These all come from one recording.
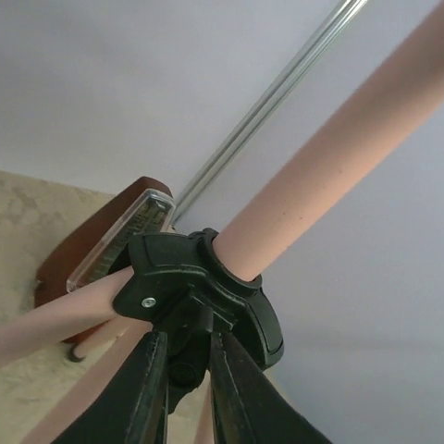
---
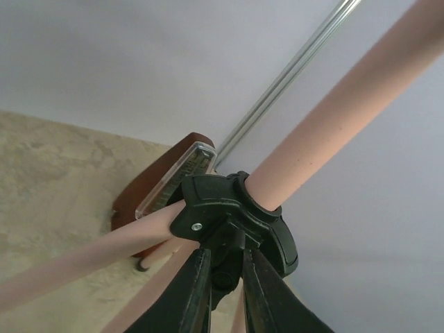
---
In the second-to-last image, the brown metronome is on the left.
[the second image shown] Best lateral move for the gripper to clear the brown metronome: right.
